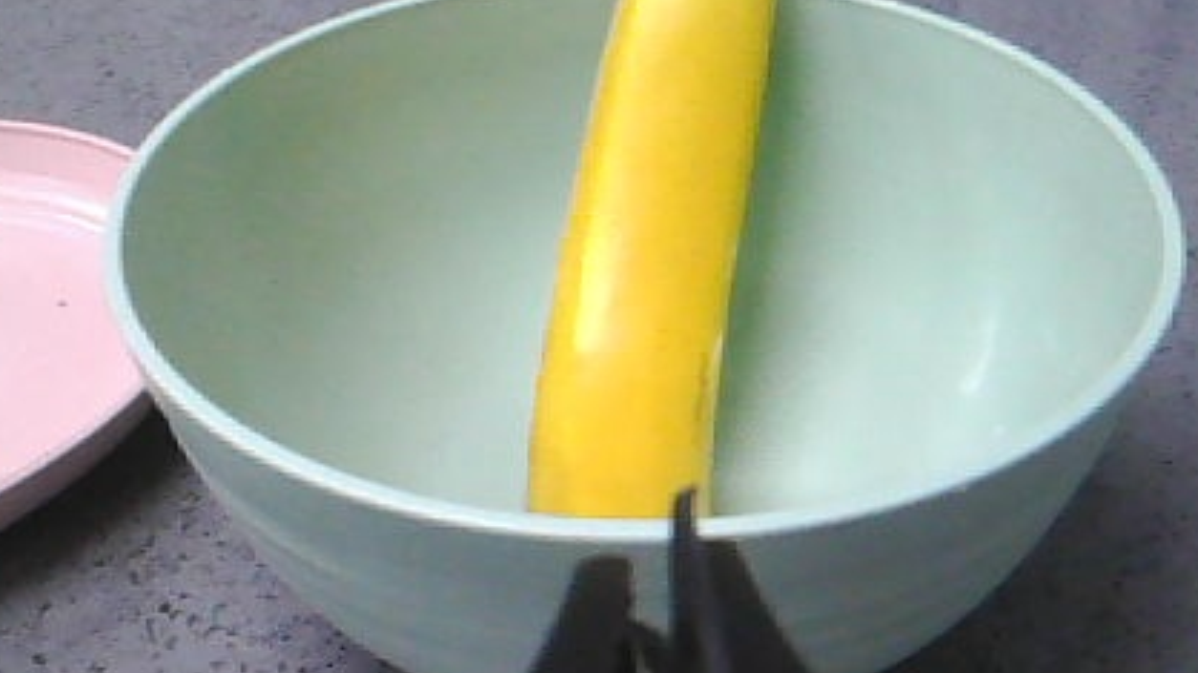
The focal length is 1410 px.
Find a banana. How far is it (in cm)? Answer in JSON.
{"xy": [623, 422], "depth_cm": 28.4}
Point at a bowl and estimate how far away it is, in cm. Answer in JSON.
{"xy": [336, 233], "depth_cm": 33.4}
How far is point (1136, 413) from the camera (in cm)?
36.7
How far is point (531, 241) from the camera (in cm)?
36.6
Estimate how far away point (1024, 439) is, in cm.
21.1
